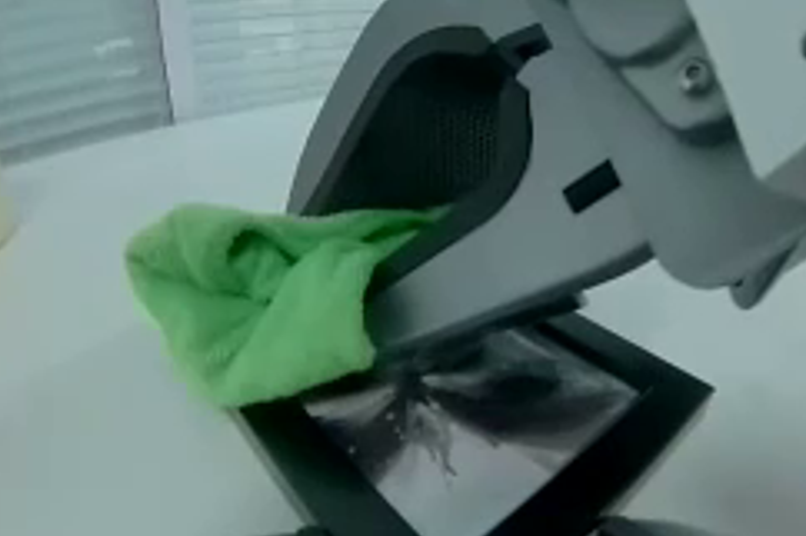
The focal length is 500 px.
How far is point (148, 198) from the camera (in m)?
0.29
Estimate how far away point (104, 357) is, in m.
0.16
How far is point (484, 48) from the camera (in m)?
0.12
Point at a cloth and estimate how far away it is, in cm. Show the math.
Position in the image: (261, 291)
Edges: (284, 402), (286, 215)
Apparent size = sqrt((286 - 284)^2 + (402 - 215)^2) = 187 px
Physical size ≈ 5.1 cm
Distance = focal length * physical size / apparent size = 500 * 5.1 / 187 = 13.6 cm
